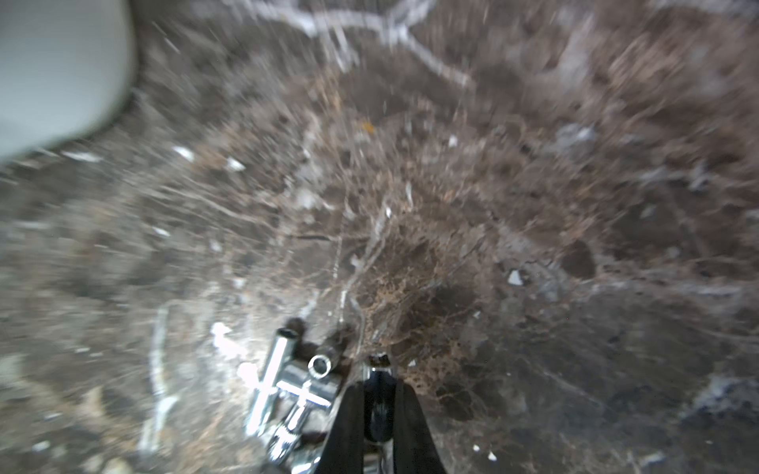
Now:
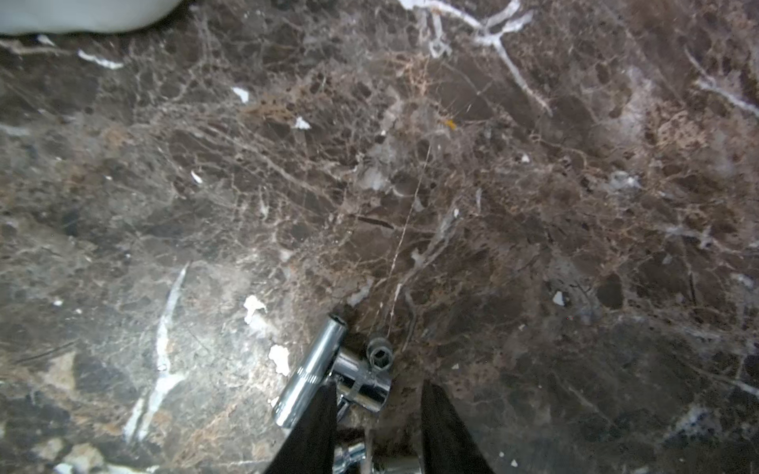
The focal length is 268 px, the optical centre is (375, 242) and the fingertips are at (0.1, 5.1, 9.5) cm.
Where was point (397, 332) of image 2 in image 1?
[349, 337]
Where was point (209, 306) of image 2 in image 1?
[187, 337]
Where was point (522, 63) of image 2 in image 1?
[433, 43]
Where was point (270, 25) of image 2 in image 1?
[196, 86]
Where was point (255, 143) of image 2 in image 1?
[201, 192]
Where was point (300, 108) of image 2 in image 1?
[230, 151]
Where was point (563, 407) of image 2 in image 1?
[540, 393]
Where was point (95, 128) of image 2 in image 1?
[84, 209]
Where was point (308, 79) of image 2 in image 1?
[234, 123]
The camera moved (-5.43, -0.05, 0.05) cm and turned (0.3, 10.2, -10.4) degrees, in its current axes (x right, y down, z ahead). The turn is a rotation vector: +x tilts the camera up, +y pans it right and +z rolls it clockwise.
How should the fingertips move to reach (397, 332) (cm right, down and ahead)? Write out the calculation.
In image 1: (349, 337)
Lens distortion: small
Without the rotation = (349, 337) rotated by (-0.3, -10.2, 10.4) degrees = (282, 331)
Disparity in x = 282 - 397 = -115 px
Pixels from centre = 282 - 375 = -93 px
Depth = (focal length × move right - pixels from centre × move ahead) / disparity = (268 × (-5.43) - (-93) × 0.05) / (-115) = (-1455.24 - (-4.65)) / (-115) = -1450.59 / (-115) = 12.6 cm
Right of the camera ≈ 1.0 cm
Down from the camera ≈ 4.0 cm
Offset = (right, down, depth) - fingertips = (1.0, 4.0, 12.6) - (0.1, 5.1, 9.5) = (0.9, -1.1, 3.1) cm
Between the fingers? no
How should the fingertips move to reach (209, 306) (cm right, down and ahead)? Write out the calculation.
In image 1: (187, 337)
Lens distortion: small
Without the rotation = (187, 337) rotated by (-0.3, -10.2, 10.4) degrees = (86, 308)
Disparity in x = 86 - 209 = -123 px
Pixels from centre = 86 - 375 = -289 px
Depth = (focal length × move right - pixels from centre × move ahead) / disparity = (268 × (-5.43) - (-289) × 0.05) / (-123) = (-1455.24 - (-14.45)) / (-123) = -1440.79 / (-123) = 11.7 cm
Right of the camera = (x - centre x) × depth / focal length = (209 - 375) × 11.7 / 268 = -7.2 cm
Down from the camera = (y - centre y) × depth / focal length = (306 - 242) × 11.7 / 268 = 2.8 cm
Offset = (right, down, depth) - fingertips = (-7.2, 2.8, 11.7) - (0.1, 5.1, 9.5) = (-7.3, -2.3, 2.2) cm
Between the fingers? no
